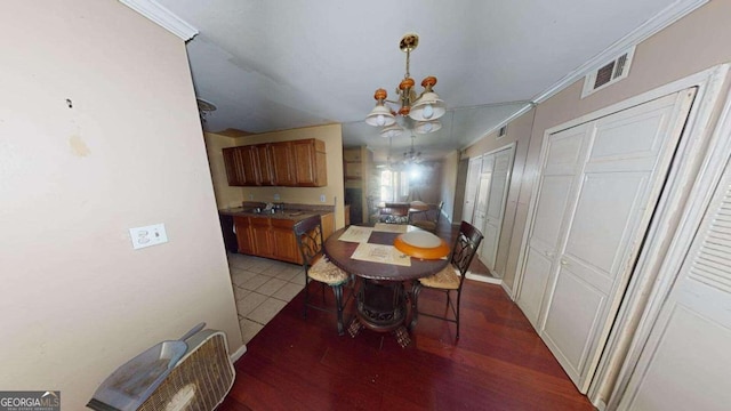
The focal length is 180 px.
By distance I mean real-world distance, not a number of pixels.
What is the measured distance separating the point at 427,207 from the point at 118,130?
4.25m

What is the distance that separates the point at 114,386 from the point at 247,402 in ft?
2.47

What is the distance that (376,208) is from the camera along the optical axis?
4.60 m

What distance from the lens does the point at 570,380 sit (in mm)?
1374

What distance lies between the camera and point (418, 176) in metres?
7.11

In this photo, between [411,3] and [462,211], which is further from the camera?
[462,211]

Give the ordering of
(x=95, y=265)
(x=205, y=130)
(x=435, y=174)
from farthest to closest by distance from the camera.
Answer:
(x=435, y=174) > (x=205, y=130) > (x=95, y=265)

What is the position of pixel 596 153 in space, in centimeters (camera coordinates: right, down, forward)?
(162, -36, 129)

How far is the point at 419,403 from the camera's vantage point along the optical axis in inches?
48.9

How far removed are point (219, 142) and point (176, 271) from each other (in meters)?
3.17

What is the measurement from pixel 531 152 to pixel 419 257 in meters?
1.76

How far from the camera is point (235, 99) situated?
6.72 feet

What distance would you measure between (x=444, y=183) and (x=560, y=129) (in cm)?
462

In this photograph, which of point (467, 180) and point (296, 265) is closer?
point (296, 265)

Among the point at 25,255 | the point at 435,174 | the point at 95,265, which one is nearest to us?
the point at 25,255

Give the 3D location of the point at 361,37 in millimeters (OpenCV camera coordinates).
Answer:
(-25, -1066, 1164)

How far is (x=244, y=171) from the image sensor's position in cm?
335

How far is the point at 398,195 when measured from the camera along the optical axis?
23.6 ft

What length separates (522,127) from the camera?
2.19 m

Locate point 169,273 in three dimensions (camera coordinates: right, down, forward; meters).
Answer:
(-1.19, 0.41, 1.12)

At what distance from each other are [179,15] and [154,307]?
1.67 meters

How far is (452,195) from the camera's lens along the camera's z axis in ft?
17.1

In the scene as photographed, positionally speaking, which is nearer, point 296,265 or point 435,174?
point 296,265
